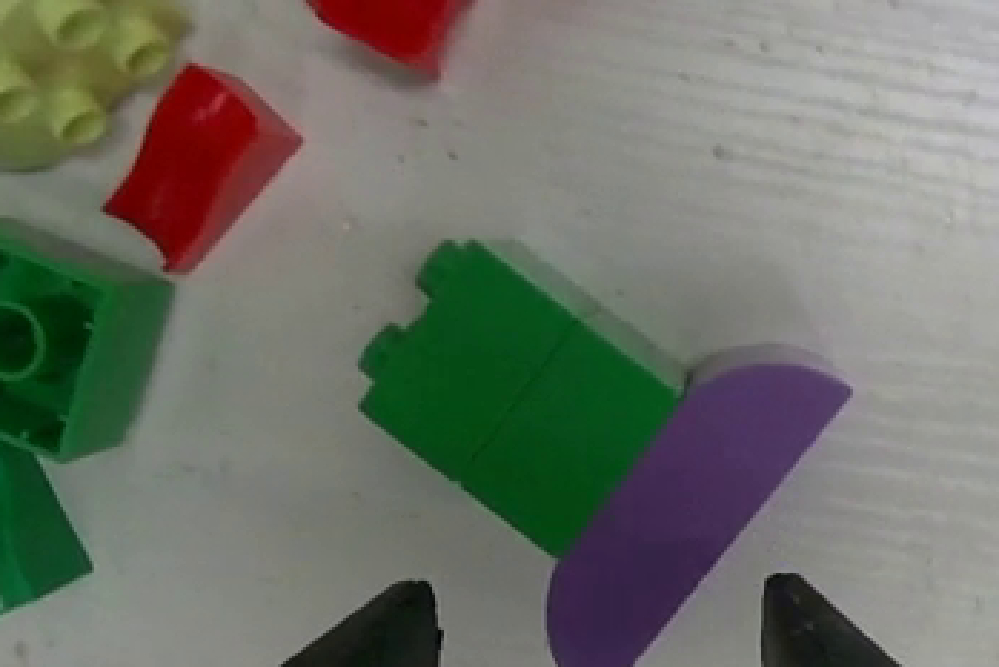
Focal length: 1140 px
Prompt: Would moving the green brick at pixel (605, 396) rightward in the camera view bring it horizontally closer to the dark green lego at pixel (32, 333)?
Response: No.

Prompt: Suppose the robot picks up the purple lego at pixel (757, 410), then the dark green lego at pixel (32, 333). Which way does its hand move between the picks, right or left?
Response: Left.

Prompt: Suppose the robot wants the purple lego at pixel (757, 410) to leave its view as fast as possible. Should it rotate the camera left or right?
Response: Left.

